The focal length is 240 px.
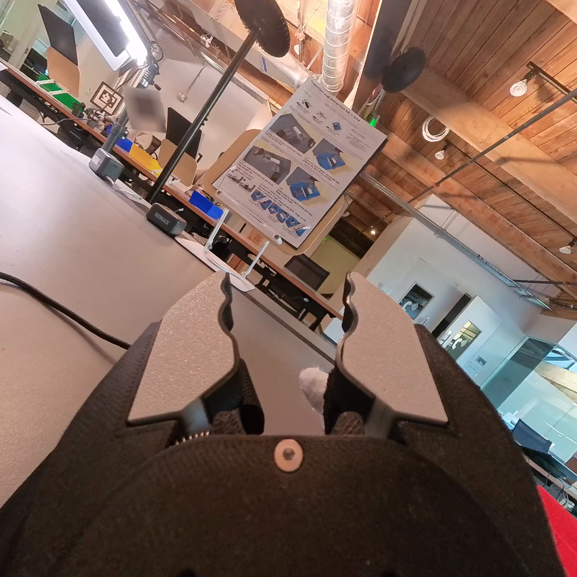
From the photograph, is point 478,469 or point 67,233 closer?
point 478,469

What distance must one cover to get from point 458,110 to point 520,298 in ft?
12.606

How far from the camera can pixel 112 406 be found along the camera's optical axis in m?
0.062

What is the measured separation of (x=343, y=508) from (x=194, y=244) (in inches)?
29.15

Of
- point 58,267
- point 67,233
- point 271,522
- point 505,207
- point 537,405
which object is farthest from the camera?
point 537,405

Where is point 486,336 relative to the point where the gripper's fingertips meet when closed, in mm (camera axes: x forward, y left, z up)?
(4532, -3817, -934)

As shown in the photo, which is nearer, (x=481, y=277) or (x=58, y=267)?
(x=58, y=267)

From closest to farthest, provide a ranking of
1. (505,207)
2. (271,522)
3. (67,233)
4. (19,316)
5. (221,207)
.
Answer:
(271,522), (19,316), (67,233), (221,207), (505,207)

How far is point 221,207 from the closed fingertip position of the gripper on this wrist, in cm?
269.4

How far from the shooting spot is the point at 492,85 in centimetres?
244.4

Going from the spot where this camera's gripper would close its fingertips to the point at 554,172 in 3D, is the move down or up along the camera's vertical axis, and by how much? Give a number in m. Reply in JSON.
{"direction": "up", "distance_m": 1.264}

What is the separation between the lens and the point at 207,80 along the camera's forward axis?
4.709 m

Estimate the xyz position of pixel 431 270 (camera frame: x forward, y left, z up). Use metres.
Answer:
(4.687, -2.767, 0.346)

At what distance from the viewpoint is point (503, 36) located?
81.65 inches

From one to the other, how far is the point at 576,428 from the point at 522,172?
4499mm

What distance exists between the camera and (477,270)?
4.609m

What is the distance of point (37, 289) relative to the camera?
0.181 metres

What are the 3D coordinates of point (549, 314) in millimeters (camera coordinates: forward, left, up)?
(4447, -4795, -478)

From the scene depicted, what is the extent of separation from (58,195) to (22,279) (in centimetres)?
26.5

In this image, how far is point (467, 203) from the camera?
394.1 cm

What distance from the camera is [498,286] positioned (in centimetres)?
460.7

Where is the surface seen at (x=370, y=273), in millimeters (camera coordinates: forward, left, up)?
(4794, -1622, 301)

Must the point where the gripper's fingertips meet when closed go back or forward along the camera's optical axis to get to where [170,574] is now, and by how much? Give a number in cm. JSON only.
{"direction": "back", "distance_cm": 10.8}

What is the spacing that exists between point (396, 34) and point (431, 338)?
120.27 inches

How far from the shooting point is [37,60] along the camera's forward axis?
4.046 m

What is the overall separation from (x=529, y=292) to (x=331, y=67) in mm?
4777

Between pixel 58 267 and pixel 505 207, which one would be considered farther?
pixel 505 207
